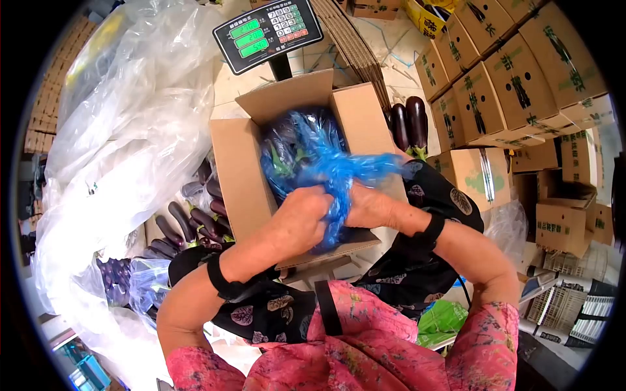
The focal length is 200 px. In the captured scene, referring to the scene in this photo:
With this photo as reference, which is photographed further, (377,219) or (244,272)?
(377,219)

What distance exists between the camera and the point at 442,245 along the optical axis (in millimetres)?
230

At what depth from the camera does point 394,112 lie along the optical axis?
62.9 centimetres

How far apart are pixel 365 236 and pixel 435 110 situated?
63.5cm

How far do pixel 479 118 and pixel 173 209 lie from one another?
3.706 feet

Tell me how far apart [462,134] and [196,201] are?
3.203 feet

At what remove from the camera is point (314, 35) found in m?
0.36

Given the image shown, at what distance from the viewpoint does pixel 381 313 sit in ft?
1.19

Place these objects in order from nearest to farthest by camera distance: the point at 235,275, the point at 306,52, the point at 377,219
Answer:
the point at 235,275, the point at 377,219, the point at 306,52

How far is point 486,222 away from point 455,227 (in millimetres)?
715

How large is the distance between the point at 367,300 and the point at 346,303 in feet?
0.15

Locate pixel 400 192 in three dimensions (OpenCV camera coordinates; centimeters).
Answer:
(15.1, -1.9, 36.6)

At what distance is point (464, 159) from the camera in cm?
49.5

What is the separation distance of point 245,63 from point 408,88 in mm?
625

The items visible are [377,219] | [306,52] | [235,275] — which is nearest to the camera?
[235,275]

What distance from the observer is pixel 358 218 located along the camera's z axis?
0.864 feet

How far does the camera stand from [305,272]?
0.68 meters

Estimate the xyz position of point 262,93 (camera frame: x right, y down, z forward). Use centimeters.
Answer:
(-10.4, -19.0, 30.3)

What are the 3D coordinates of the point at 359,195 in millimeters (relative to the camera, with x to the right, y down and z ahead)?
(50, -9, 264)

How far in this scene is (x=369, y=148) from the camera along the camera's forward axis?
1.201ft

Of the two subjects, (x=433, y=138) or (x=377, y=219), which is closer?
(x=377, y=219)

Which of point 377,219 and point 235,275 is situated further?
point 377,219

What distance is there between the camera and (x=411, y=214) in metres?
0.24
